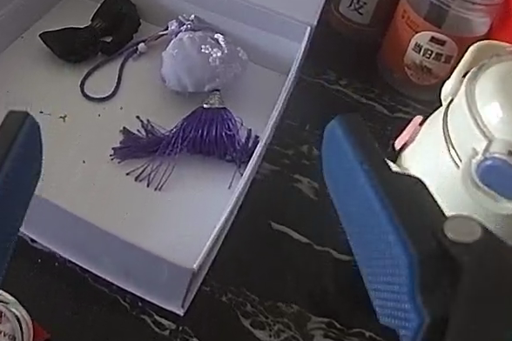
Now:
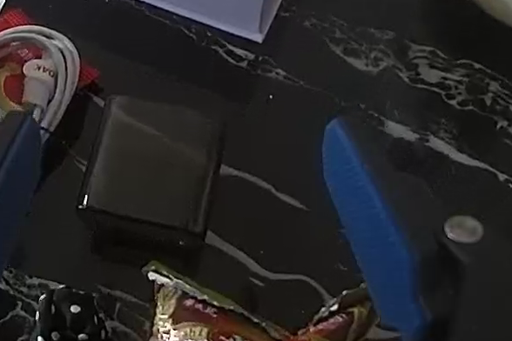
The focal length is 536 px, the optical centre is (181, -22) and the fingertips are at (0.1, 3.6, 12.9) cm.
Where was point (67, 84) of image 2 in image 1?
out of view
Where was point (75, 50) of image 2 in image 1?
[28, 316]
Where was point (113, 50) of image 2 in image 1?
[60, 312]
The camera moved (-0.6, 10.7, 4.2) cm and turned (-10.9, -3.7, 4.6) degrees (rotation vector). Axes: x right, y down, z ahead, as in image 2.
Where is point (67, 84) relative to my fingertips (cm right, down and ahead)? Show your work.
Match in image 1: out of view, so can't triangulate
Depth ≈ 21.3 cm
Right of the camera ≈ -4.7 cm
Down from the camera ≈ 4.4 cm
From the fingertips = (right, down, depth) − fingertips = (-4.7, 4.4, 21.3) − (0.1, 3.6, 12.9) = (-4.8, 0.8, 8.4) cm
Would closing now pinch that exact spot? no
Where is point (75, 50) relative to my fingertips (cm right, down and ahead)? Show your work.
Match in image 1: (28, 316)
Lens distortion: too large to triangulate
Depth ≈ 22.5 cm
Right of the camera = (x − centre x) × depth ÷ focal length = (75 − 181) × 22.5 ÷ 536 = -4.4 cm
Down from the camera = (y − centre y) × depth ÷ focal length = (50 − (-22)) × 22.5 ÷ 536 = 3.0 cm
From the fingertips = (right, down, depth) − fingertips = (-4.4, 3.0, 22.5) − (0.1, 3.6, 12.9) = (-4.5, -0.6, 9.6) cm
Would closing now pinch that exact spot? no
